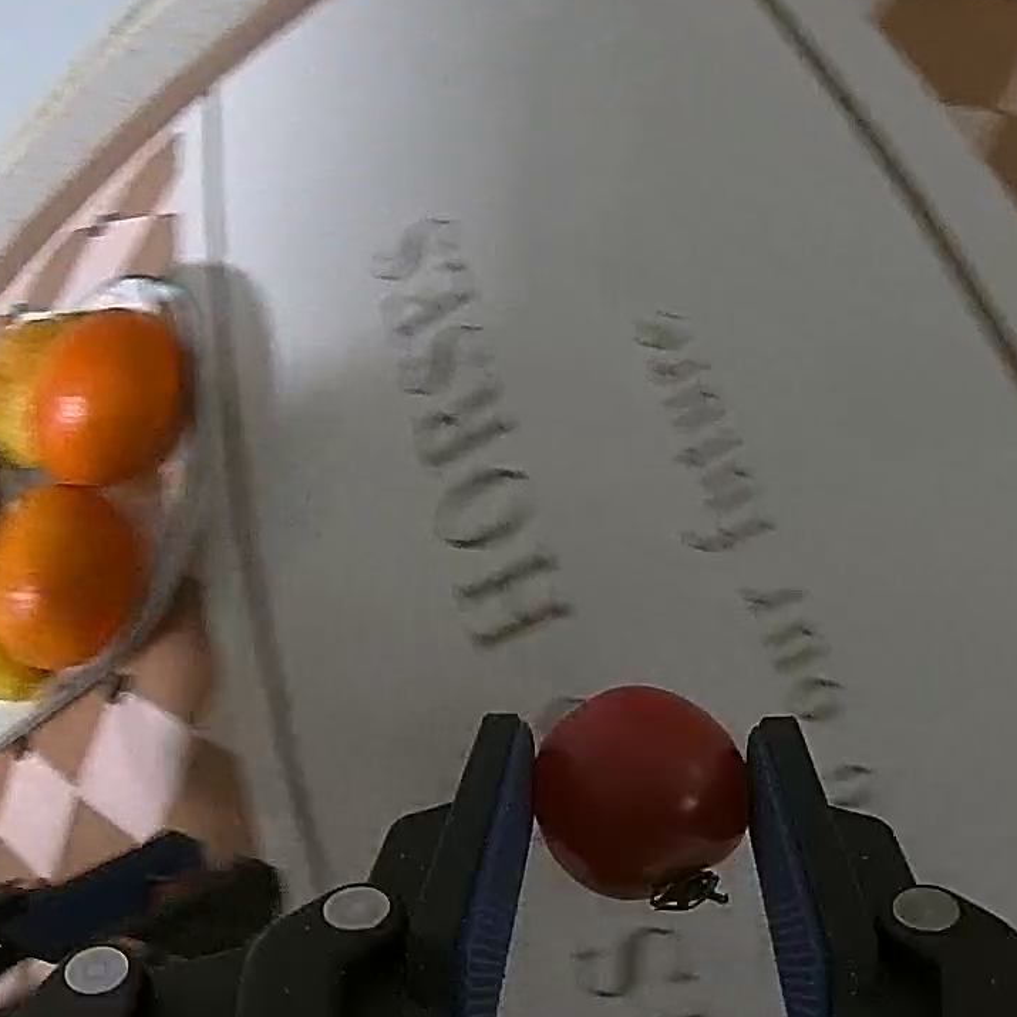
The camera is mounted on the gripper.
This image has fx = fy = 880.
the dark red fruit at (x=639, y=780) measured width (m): 0.029
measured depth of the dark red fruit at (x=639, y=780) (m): 0.110
